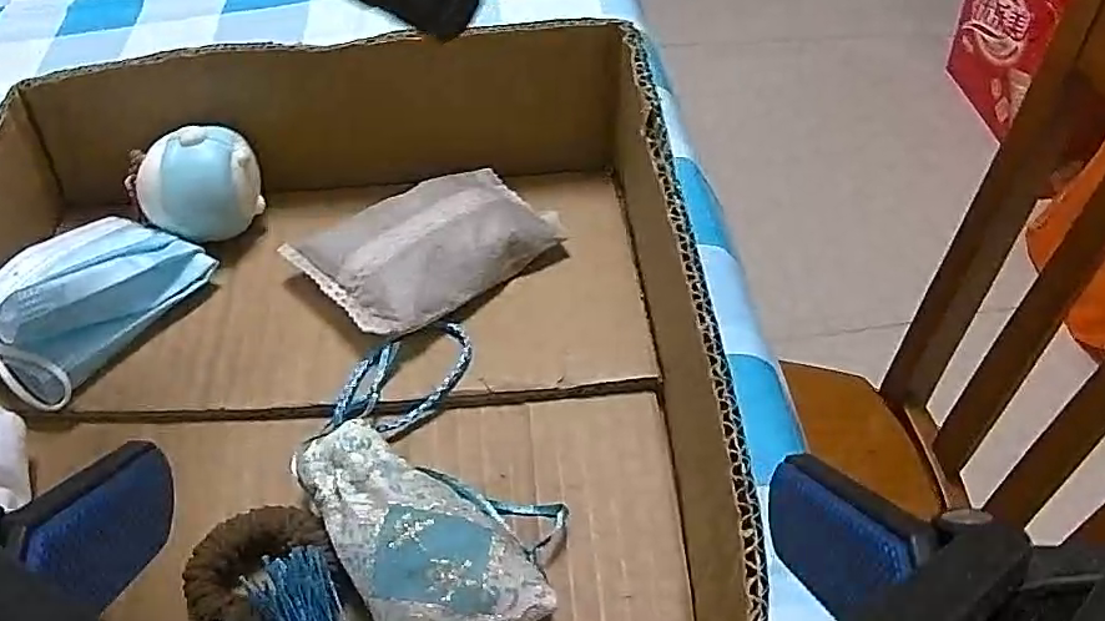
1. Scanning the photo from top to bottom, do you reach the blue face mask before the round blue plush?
no
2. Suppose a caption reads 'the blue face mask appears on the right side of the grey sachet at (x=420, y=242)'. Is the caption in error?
yes
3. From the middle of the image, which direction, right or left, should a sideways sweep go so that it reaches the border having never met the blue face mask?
right
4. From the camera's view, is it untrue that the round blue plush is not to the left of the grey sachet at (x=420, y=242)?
yes
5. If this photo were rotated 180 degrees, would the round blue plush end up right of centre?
yes
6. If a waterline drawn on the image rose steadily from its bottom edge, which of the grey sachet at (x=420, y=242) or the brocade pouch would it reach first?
the brocade pouch
